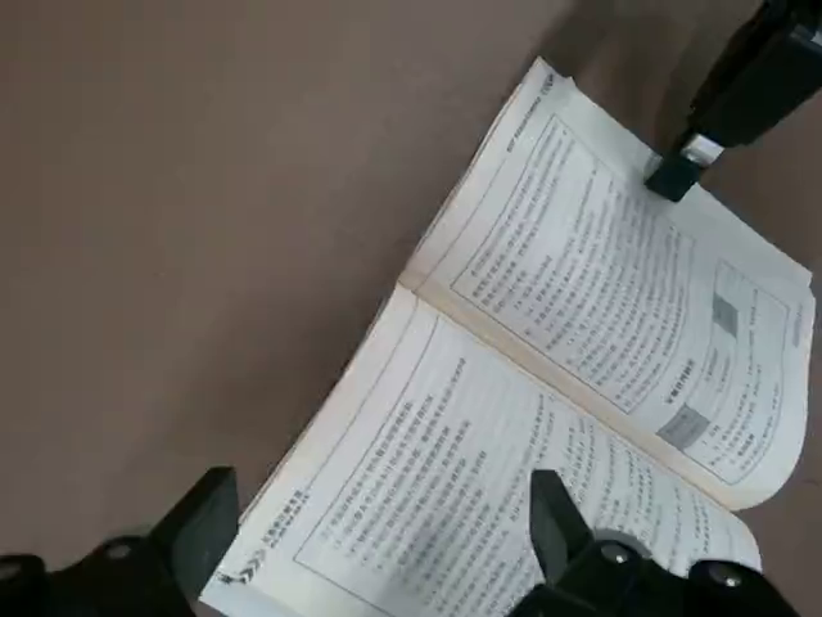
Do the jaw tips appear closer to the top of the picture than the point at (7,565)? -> yes
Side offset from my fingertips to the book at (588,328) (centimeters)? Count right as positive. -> 9.5
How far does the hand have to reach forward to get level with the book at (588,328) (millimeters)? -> 102
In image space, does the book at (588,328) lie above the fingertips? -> yes
